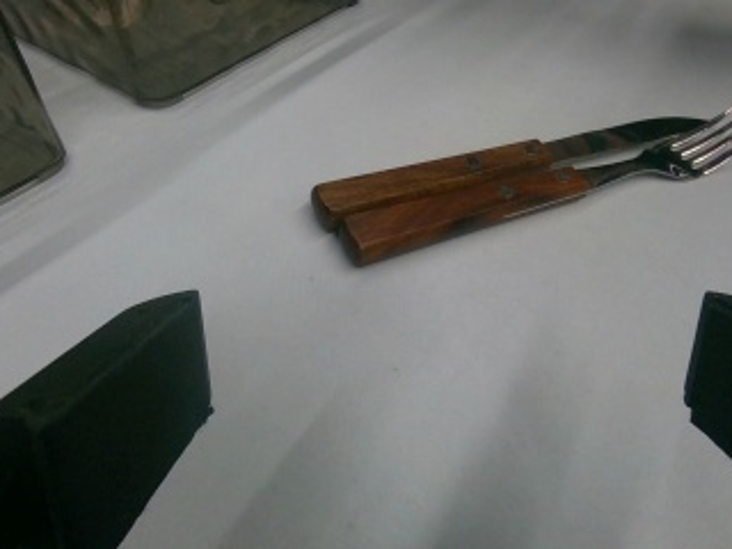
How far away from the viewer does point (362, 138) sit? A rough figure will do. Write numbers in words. Twenty centimetres
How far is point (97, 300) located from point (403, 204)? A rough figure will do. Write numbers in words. Ten centimetres
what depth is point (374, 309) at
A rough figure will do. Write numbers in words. Fifteen centimetres
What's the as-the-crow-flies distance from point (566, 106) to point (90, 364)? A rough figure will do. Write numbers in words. Twenty-four centimetres
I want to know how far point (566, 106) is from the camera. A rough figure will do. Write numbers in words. Twenty-three centimetres
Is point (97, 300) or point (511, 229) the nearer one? Point (97, 300)
